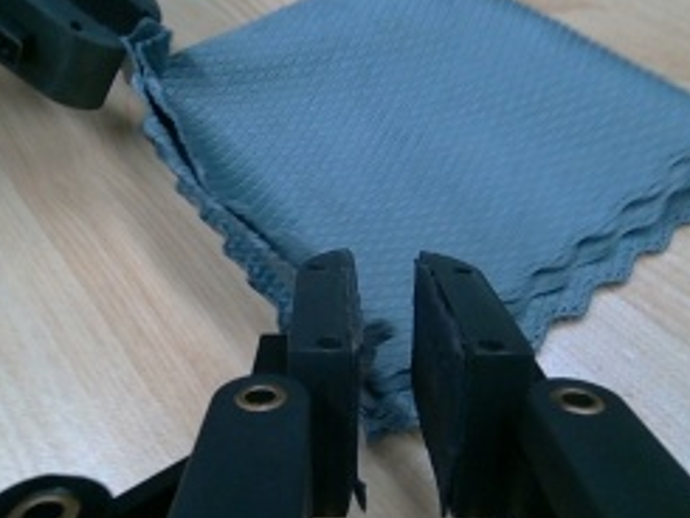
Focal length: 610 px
the cloth at (443, 128) depth:
0.169 m
point (201, 26) depth value:
0.215 m
range to point (283, 257):
0.140 m
farther item, point (671, 111) vs point (212, 15):
point (212, 15)
